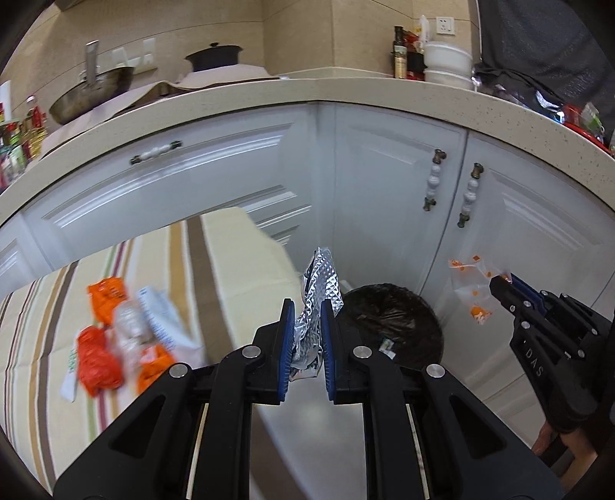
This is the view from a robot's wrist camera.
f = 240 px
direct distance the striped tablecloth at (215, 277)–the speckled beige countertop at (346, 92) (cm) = 45.4
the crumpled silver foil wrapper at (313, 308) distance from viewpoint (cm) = 12.4
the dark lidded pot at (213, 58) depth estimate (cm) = 51.0
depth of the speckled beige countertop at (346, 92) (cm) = 43.4
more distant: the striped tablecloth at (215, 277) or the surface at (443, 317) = surface at (443, 317)
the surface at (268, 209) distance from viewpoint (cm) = 64.9
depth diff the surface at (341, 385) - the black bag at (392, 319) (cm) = -47.0
